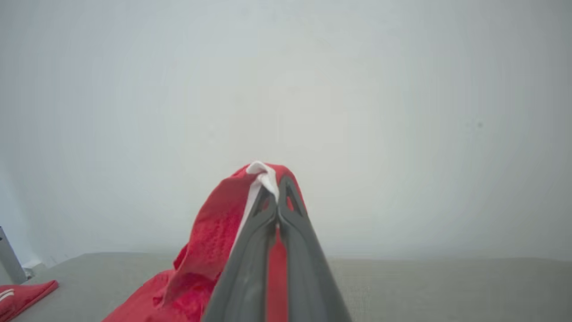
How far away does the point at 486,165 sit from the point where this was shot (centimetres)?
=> Roughly 44.7cm.
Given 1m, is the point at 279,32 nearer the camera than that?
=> yes
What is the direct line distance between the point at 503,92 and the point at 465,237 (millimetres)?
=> Somewhere around 312mm.
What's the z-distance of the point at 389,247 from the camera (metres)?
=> 0.535m.
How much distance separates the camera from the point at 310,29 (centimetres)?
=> Approximately 45.7cm.
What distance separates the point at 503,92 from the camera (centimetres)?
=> Looks like 40.6cm.
